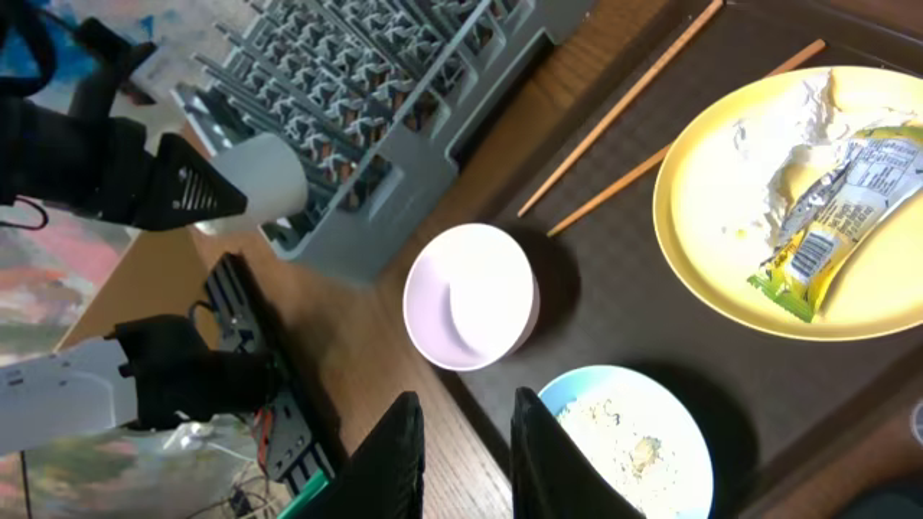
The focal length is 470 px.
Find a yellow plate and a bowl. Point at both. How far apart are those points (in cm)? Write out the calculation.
Yellow plate: pixel (873, 304), depth: about 27.8 cm
Bowl: pixel (472, 287), depth: about 42.1 cm
Offset in the image plane: about 23.6 cm
Depth offset = 42.1 - 27.8 = 14.3 cm
Distance = sqrt(offset in the image plane^2 + depth offset^2) = sqrt(23.6^2 + 14.3^2) = 27.6 cm
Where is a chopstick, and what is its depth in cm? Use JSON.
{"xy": [815, 48], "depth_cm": 33.2}
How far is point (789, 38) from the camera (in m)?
0.344
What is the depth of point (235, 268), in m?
0.608
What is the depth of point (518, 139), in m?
0.449
